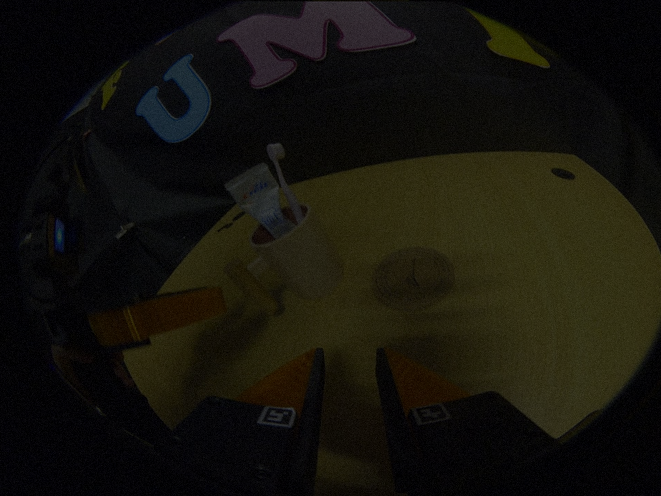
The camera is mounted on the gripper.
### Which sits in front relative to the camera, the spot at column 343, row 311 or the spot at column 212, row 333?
I'd say the spot at column 343, row 311.

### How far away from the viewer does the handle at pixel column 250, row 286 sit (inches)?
I'd say 8.2 in.

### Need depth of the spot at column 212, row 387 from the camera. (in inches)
Maybe 7.5 in.

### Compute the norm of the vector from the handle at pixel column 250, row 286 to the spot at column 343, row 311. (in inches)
~3.9 in

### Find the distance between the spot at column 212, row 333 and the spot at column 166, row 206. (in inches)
I get 25.9 in.

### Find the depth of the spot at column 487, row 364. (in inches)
I'd estimate 4.5 in.

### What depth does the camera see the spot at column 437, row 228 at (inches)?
Estimated at 10.0 in.

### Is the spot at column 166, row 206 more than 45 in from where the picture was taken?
Nope.

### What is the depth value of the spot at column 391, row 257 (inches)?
The camera is 9.8 in from the spot at column 391, row 257.

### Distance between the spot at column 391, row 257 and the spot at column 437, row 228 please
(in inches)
My estimate is 2.9 in.

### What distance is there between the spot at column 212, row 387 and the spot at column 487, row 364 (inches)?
Around 11.5 in.

